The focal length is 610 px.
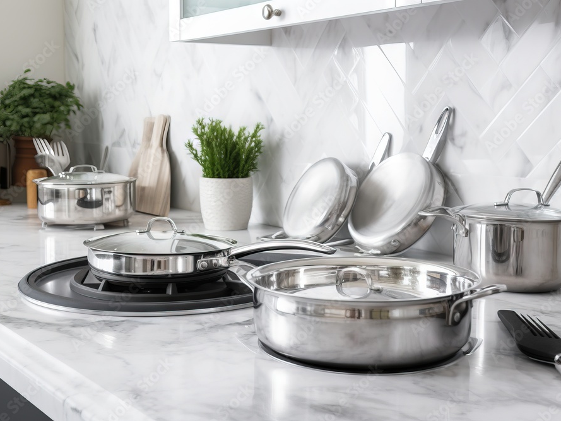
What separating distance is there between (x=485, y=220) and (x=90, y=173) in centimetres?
116

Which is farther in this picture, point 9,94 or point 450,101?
point 9,94

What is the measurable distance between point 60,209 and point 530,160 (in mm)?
1154

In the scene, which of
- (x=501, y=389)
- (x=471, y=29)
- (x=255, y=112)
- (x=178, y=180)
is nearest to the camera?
(x=501, y=389)

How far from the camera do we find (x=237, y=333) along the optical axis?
30.4 inches

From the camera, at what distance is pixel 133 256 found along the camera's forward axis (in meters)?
0.91

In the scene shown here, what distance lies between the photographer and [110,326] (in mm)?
798

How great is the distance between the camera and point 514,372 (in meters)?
0.63

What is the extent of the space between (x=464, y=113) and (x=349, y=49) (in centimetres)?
34

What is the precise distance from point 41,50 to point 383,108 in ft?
5.58

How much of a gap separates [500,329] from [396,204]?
0.50 metres

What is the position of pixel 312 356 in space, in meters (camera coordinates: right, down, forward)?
(0.03, 0.15, 0.63)

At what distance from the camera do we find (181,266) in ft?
3.02

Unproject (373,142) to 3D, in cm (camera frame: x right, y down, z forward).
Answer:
(21, -15, 139)

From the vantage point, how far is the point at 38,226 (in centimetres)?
170

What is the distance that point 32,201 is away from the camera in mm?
2046

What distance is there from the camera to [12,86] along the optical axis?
7.23ft

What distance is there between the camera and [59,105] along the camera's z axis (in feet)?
7.22

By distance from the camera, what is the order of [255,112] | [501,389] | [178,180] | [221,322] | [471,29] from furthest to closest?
[178,180] > [255,112] > [471,29] > [221,322] > [501,389]

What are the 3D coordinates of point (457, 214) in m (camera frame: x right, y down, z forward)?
(0.29, 0.01, 1.01)

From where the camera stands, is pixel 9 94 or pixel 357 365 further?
pixel 9 94

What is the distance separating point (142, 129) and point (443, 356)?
1698 millimetres

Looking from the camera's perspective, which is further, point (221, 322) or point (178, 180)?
point (178, 180)
